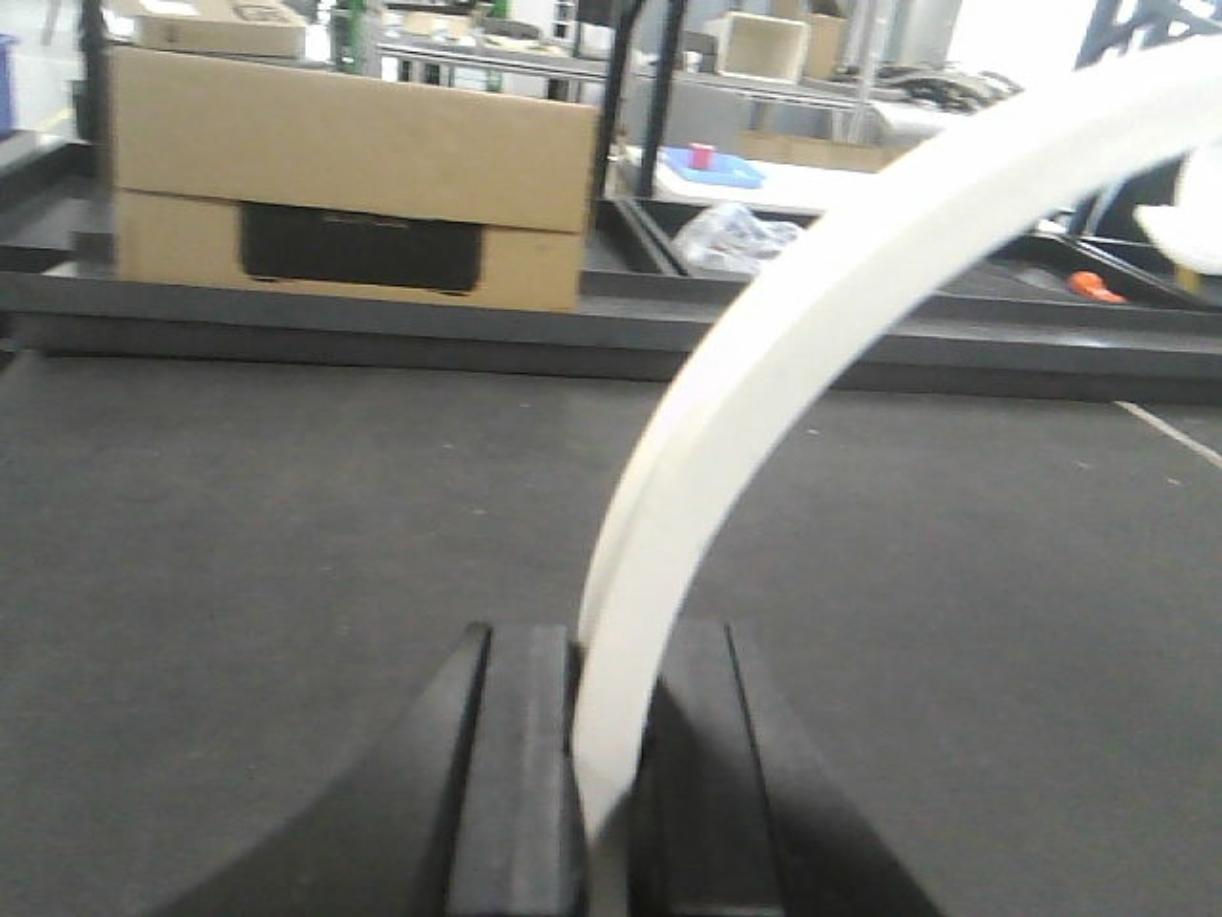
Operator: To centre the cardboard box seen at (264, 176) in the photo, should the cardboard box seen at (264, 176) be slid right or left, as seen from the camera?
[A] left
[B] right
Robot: B
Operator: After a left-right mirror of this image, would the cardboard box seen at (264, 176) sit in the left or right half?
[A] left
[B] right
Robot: B
